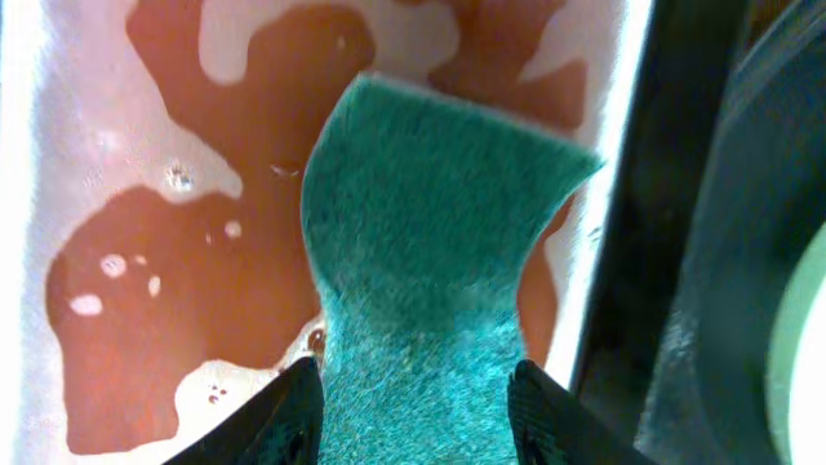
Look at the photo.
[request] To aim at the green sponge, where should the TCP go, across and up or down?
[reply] Right by 0.7 cm / up by 3.4 cm
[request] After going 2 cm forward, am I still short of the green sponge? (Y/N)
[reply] Y
